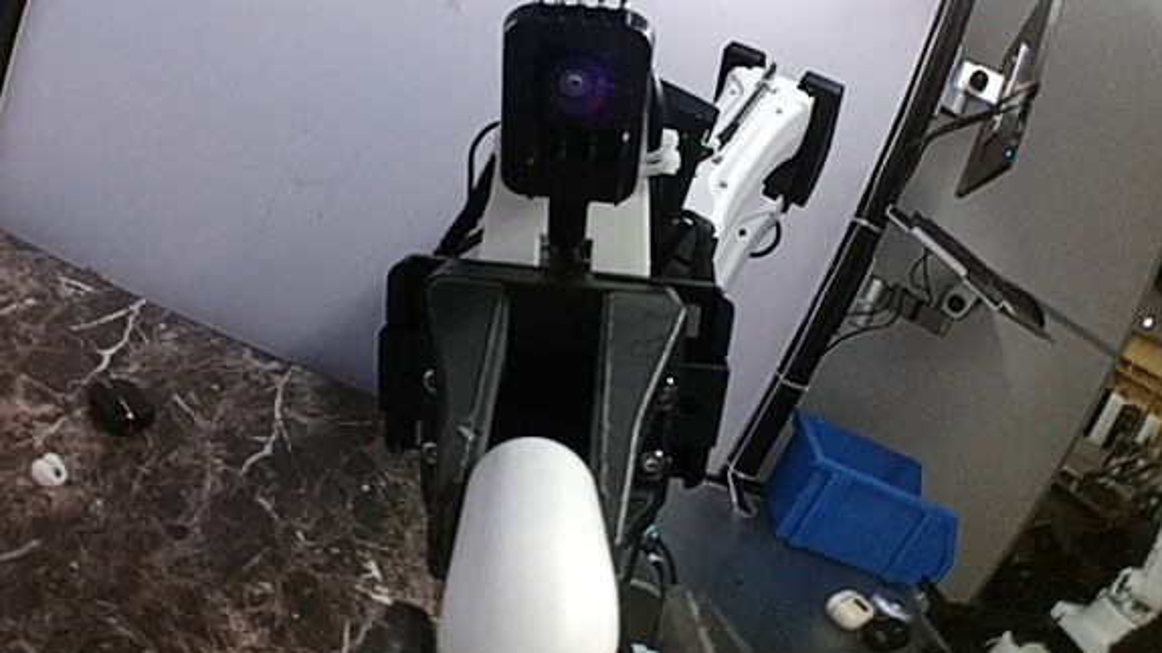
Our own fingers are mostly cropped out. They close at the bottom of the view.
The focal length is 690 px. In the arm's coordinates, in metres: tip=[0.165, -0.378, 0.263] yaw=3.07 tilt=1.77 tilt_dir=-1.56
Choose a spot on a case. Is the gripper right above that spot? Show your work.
Case: at (528, 581)
Spot straight below the gripper: below the picture
Gap right in the picture ≈ -0.009 m
Gap up in the picture ≈ -0.011 m, ignoring height (the point only appears above the landing spot because of the viewpoint)
Picture right, in the arm's axes = (cos(yaw), sin(yaw)) = (cos(3.07), sin(3.07)) = (-0.997, 0.072)
Picture up, in the arm's axes = (-sin(yaw), cos(yaw)) = (-0.072, -0.997)
Move = gap right × picture right + gap up × picture up = -0.009 × (-0.997, 0.072) + (-0.011) × (-0.072, -0.997) = (0.010, 0.010) m
Target = tip + move = (0.165, -0.378) + (0.010, 0.010) = (0.175, -0.368) m
Length of the move = √(0.010² + 0.010²) = 0.014 m
Lined up (within 0.02 m)? 0.014 < 0.02, so yes
